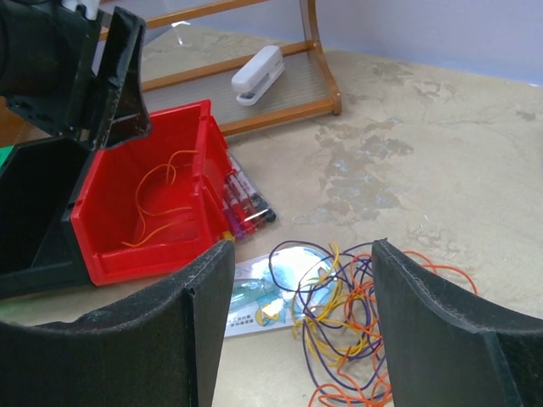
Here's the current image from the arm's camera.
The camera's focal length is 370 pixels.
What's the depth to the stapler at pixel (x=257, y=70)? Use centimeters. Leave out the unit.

50.8

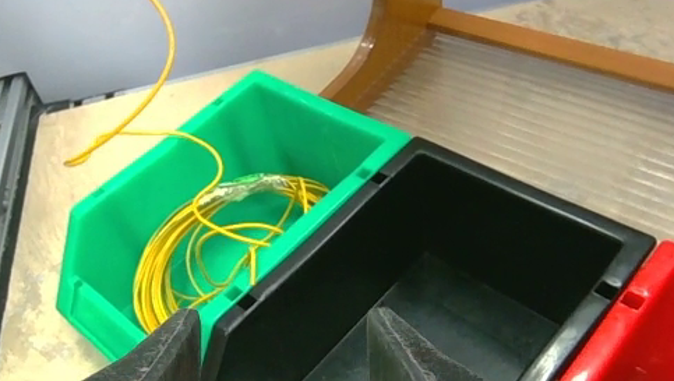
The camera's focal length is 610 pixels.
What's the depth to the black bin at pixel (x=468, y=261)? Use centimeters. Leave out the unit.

33.2

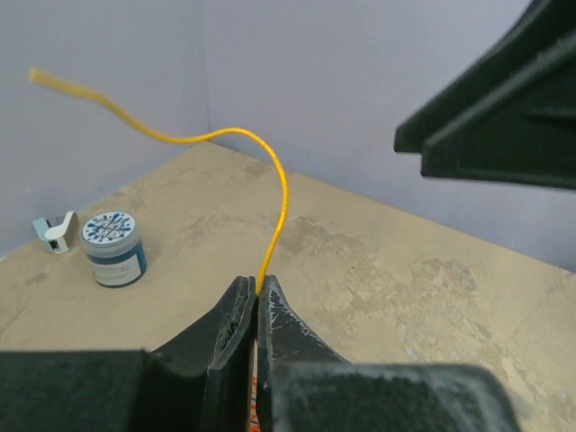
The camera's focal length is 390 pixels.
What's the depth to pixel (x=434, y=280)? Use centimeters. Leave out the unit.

50.6

